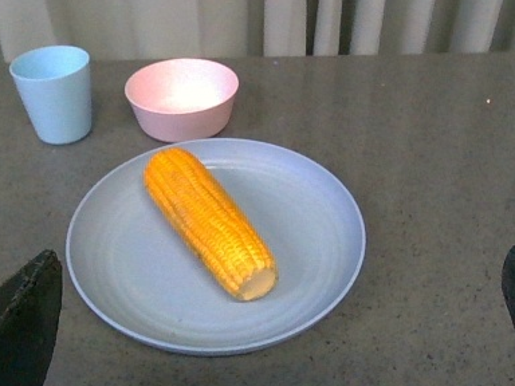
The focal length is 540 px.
Operator: How far are the pincers' tips from the corn seen at (184,189)? (Unit: centimetres)
Robot: 31.4 centimetres
Operator: How far is the plate seen at (136,274) laterally from where the fingertips are? (Unit: centimetres)
Robot: left by 8.3 centimetres
Operator: How far forward is the plate seen at (136,274), measured from the fingertips along where the gripper points? (Unit: centimetres)
Robot: 21.8 centimetres
Operator: Looking at the wrist feed, should the fingers be moved up or down to point at the plate seen at (136,274)?
Robot: down
